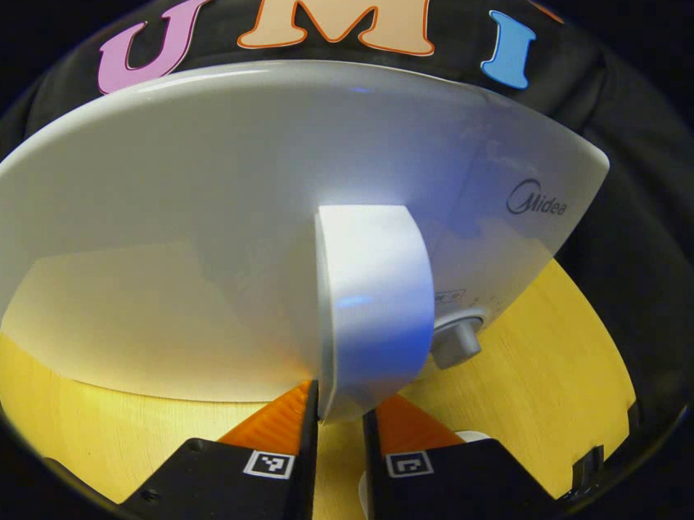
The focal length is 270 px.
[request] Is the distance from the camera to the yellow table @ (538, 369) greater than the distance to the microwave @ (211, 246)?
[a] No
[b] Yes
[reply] [b] Yes
